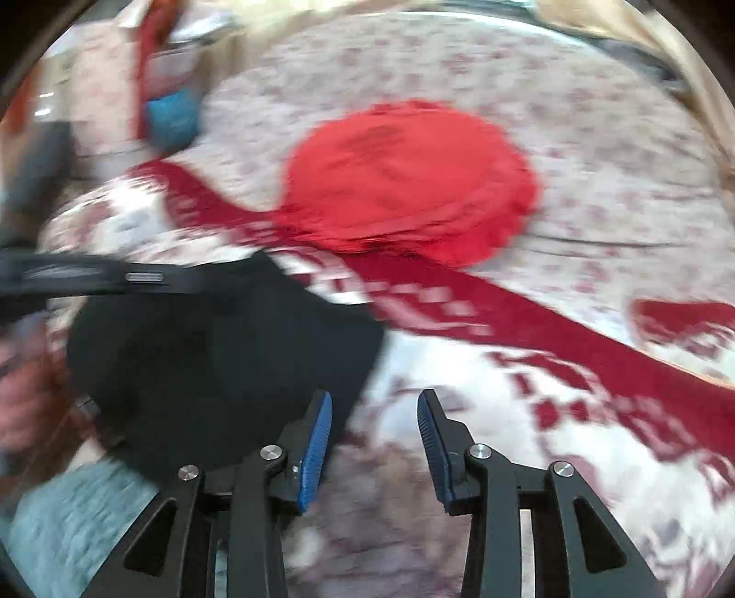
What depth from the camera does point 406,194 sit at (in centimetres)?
32.4

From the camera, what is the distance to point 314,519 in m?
0.13

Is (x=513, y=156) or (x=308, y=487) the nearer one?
(x=308, y=487)

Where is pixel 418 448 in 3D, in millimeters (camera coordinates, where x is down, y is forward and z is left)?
(72, 153, -28)

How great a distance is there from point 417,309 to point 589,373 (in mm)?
167

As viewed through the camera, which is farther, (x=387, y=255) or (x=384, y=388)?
(x=387, y=255)

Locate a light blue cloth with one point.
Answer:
(69, 520)

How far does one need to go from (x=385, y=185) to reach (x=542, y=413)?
0.31m

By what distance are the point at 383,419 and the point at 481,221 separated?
0.934ft

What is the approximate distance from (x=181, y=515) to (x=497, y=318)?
0.26m

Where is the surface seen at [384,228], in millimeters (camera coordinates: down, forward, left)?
(-116, 326, -18)

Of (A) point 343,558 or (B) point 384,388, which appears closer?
(A) point 343,558

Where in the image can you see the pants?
(207, 359)

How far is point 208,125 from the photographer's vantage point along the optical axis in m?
0.64

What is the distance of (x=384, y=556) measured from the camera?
0.370 feet

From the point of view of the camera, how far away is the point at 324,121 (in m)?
0.51

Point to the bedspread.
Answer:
(597, 161)

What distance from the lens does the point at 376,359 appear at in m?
0.20

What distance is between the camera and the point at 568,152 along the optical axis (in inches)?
14.13

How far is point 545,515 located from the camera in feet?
0.18
